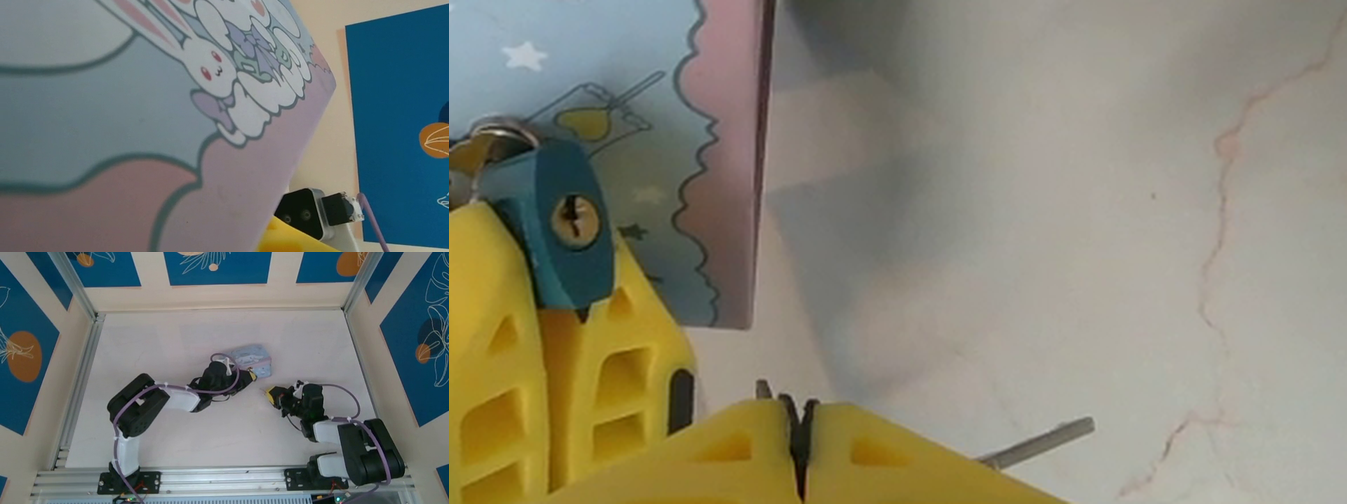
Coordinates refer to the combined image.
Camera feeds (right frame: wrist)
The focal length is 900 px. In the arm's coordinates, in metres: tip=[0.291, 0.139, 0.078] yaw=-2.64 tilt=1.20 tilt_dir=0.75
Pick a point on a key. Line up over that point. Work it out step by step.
Key: pixel (1041, 443)
Where the gripper would land: (1315, 270)
Error right in the picture ~ -0.034 m
Error up in the picture ~ -0.093 m
Picture right, in the arm's axes = (cos(yaw), sin(yaw)) = (cos(-2.64), sin(-2.64)) = (-0.877, -0.481)
Picture up, in the arm's axes = (-sin(yaw), cos(yaw)) = (0.481, -0.877)
Move = error right * picture right + error up * picture up = -0.034 * (-0.877, -0.481) + (-0.093) * (0.481, -0.877) = (-0.015, 0.098) m
Target = tip + move = (0.291, 0.139) + (-0.015, 0.098) = (0.276, 0.237) m
Length of the move = sqrt((-0.015)**2 + 0.098**2) = 0.099 m
Lined up before the move (within 0.02 m)? 0.099 >= 0.02, so no
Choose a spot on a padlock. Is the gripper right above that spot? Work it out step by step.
Padlock: pixel (560, 225)
Where the gripper would land: (1315, 270)
Error right in the picture ~ -0.055 m
Error up in the picture ~ -0.013 m, ignoring height (the point only appears above the landing spot because of the viewpoint)
Picture right, in the arm's axes = (cos(yaw), sin(yaw)) = (cos(-2.64), sin(-2.64)) = (-0.877, -0.481)
Picture up, in the arm's axes = (-sin(yaw), cos(yaw)) = (0.481, -0.877)
Move = error right * picture right + error up * picture up = -0.055 * (-0.877, -0.481) + (-0.013) * (0.481, -0.877) = (0.042, 0.038) m
Target = tip + move = (0.291, 0.139) + (0.042, 0.038) = (0.333, 0.177) m
Length of the move = sqrt(0.042**2 + 0.038**2) = 0.057 m
Lined up (within 0.02 m)? 0.057 >= 0.02, so no
